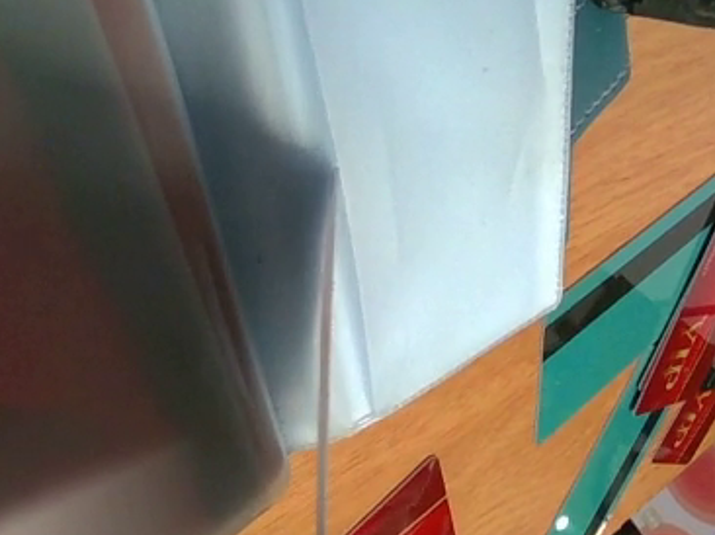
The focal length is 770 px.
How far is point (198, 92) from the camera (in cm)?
9.0
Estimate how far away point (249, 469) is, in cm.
12.1
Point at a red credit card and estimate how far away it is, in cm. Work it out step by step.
Location: (700, 412)
Edges: (667, 464), (712, 391)
Span in the image = √((712 − 667)² + (464 − 391)²) = 86 px
Physical span ≈ 3.6 cm
Distance from the camera = focal length × physical span / span in the image = 770 × 3.6 / 86 = 32.2 cm
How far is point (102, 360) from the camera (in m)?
0.094
